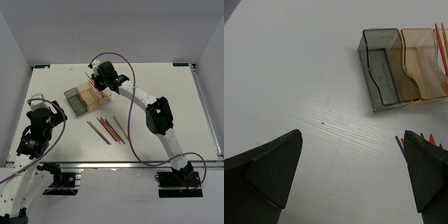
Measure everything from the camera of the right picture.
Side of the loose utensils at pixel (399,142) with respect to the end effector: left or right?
right

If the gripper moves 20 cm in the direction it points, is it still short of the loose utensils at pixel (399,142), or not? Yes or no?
No

